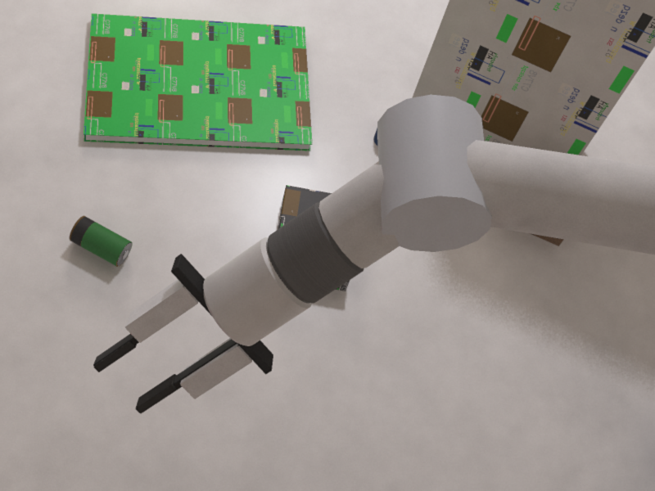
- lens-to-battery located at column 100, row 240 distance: 35.6 inches.
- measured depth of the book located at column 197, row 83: 40.2 inches.
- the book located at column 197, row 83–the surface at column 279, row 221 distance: 6.9 inches.
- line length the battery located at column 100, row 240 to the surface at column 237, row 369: 10.5 inches.
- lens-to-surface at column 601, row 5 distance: 33.8 inches.
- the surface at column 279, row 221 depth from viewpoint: 37.6 inches.
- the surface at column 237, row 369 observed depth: 27.4 inches.
